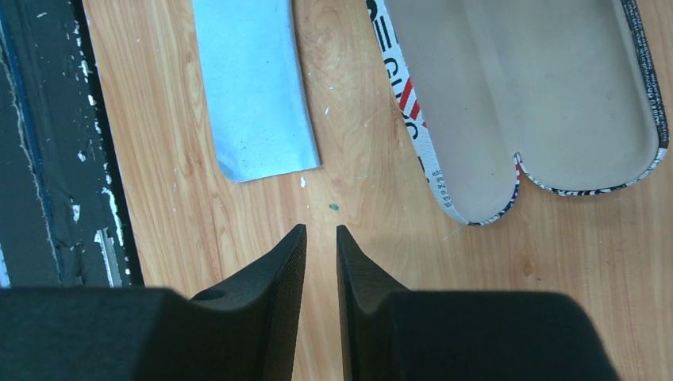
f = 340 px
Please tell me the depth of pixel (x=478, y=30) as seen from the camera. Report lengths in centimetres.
Looks like 18.5 cm.
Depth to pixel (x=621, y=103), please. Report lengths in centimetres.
Looks like 13.6 cm.
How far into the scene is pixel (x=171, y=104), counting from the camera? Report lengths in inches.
9.1 in, roughly.
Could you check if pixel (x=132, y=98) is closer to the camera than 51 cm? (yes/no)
yes
